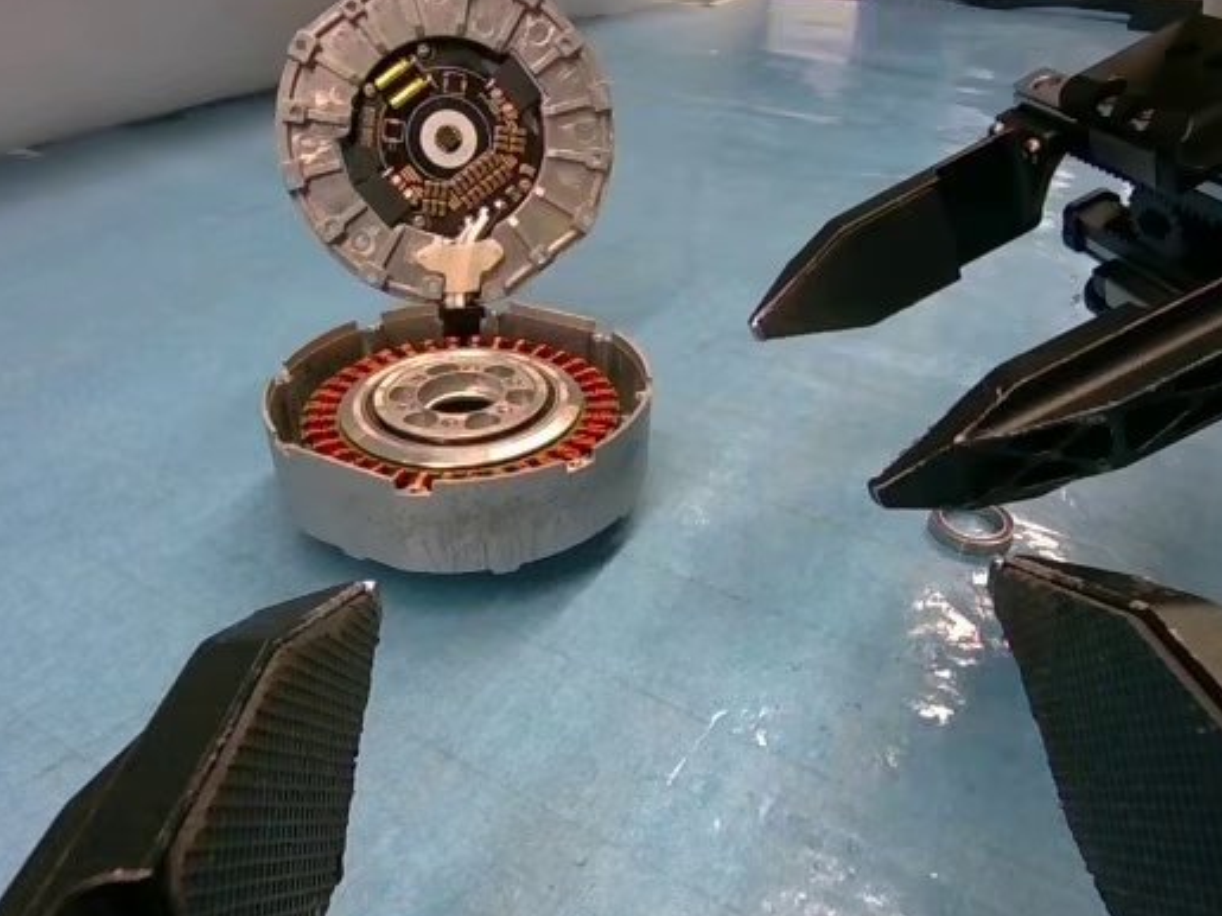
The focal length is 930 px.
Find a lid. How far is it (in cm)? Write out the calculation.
Pixel: (444, 100)
Edges: (341, 1), (549, 261)
Apparent size = √((549 - 341)² + (261 - 1)²) = 333 px
Real size ≈ 8.1 cm
Depth = focal length × real size / apparent size = 930 × 8.1 / 333 = 22.6 cm
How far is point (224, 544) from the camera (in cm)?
23.0
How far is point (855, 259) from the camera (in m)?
0.207
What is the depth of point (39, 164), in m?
0.479
